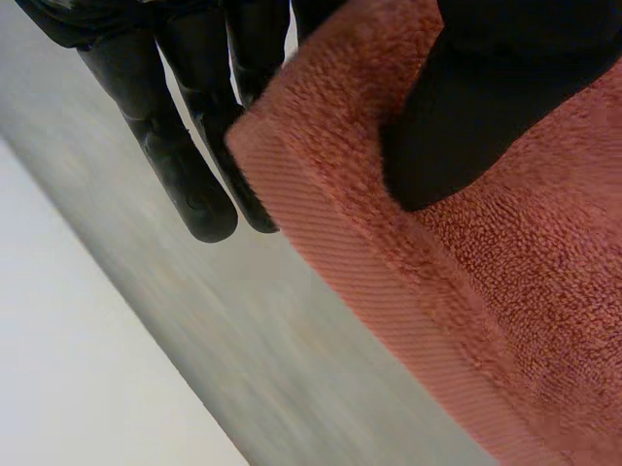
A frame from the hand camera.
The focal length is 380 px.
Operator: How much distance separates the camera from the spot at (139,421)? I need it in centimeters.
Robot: It's about 53.4 centimeters away.
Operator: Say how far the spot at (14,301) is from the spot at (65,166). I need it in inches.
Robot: It's about 9.0 inches.
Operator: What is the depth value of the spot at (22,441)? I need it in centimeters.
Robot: That's 49.2 centimeters.
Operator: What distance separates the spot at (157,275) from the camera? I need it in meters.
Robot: Its depth is about 0.582 meters.
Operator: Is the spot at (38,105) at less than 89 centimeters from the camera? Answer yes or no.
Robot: Yes.
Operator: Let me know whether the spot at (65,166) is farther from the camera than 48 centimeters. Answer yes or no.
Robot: Yes.
